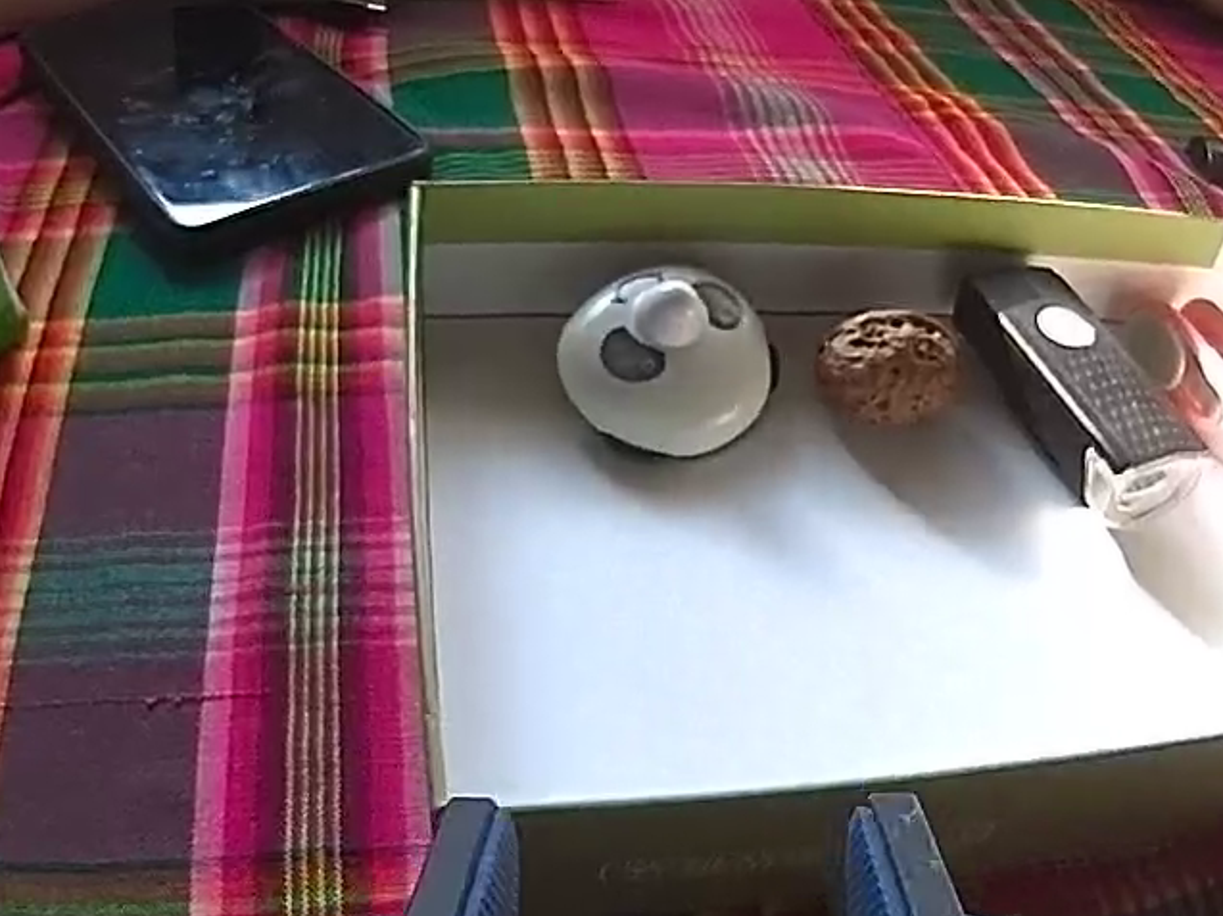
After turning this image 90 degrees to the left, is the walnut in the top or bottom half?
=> top
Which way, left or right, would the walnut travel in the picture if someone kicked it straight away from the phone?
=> right
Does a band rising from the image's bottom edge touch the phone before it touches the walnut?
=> no
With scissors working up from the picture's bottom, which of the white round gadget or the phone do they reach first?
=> the white round gadget
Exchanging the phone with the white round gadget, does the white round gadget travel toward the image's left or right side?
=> left
